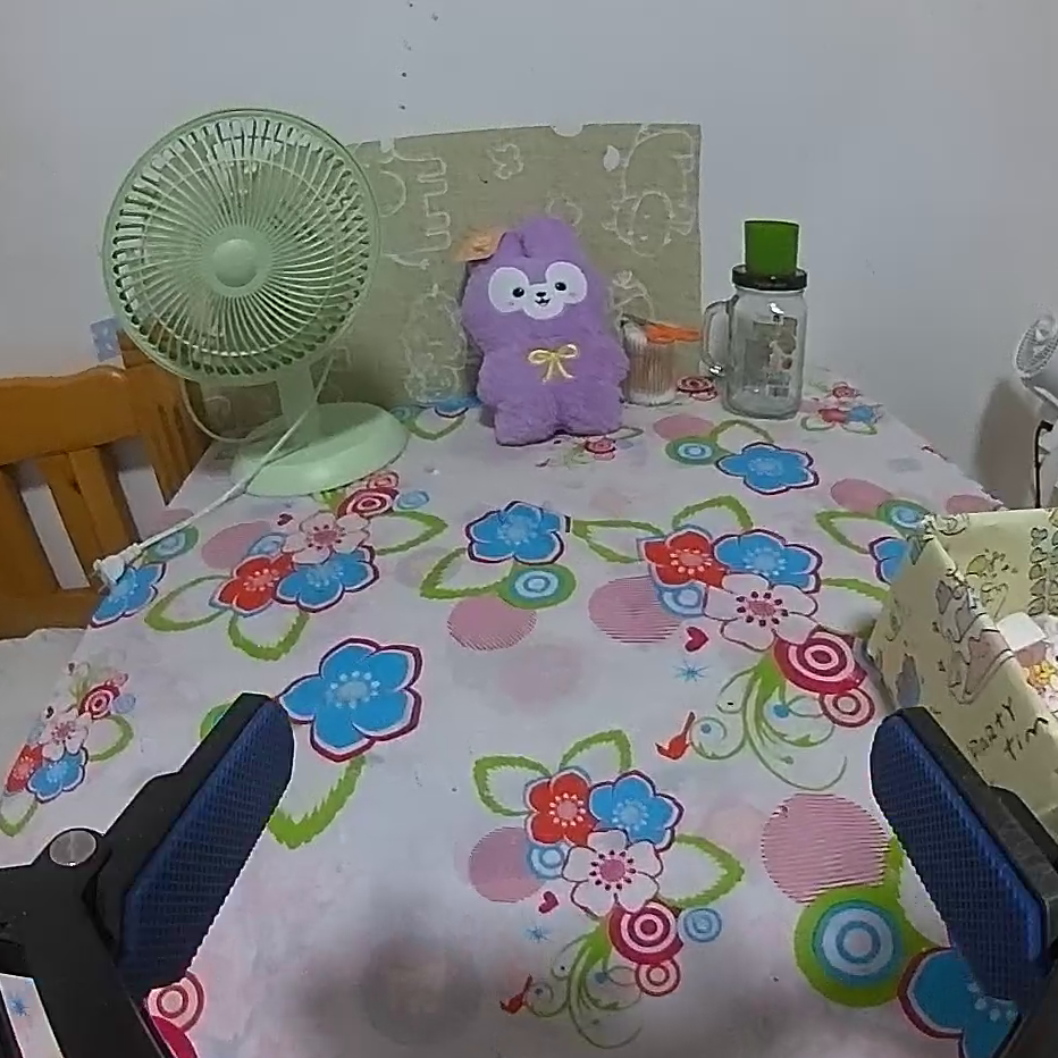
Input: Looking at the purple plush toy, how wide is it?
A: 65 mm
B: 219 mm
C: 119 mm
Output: C
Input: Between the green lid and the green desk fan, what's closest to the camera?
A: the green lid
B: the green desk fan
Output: B
